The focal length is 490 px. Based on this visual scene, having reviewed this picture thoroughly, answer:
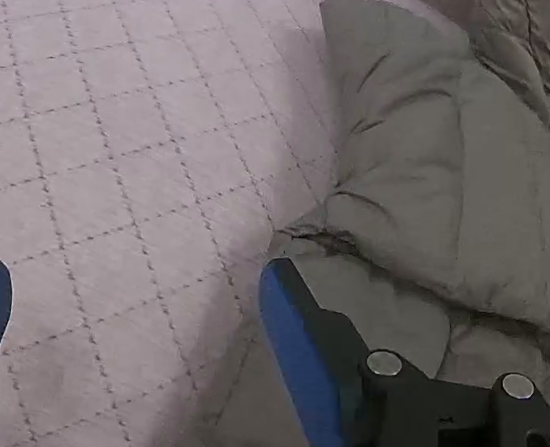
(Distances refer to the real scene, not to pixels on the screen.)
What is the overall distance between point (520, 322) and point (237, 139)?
0.660 feet

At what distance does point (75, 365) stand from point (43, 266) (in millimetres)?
44

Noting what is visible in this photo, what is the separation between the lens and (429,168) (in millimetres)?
235

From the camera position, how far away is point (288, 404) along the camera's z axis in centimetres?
18.0

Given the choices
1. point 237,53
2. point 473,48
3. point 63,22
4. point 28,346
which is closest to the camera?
point 28,346

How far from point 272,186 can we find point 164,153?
0.060 metres

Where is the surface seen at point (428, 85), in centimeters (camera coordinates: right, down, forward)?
(9.0, -7.3, 26.0)

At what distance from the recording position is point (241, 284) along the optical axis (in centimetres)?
22.7

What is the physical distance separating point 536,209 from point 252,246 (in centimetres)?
17.6

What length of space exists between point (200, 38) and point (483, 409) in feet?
0.878

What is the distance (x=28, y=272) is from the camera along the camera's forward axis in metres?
0.180

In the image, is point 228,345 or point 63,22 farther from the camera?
point 63,22

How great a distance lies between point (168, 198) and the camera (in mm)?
227

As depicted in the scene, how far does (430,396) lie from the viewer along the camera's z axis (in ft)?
0.259

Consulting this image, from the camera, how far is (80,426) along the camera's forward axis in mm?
166

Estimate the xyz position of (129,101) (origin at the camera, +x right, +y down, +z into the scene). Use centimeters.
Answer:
(-7.5, -6.4, 24.0)

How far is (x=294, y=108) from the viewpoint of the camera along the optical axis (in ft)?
0.966

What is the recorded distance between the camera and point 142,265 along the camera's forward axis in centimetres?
20.7

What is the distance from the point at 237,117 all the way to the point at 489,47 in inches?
9.82

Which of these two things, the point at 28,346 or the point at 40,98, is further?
the point at 40,98

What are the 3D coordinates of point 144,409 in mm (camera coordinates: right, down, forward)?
(-48, 77, 182)

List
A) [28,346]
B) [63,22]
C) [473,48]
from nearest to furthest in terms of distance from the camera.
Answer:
[28,346], [63,22], [473,48]
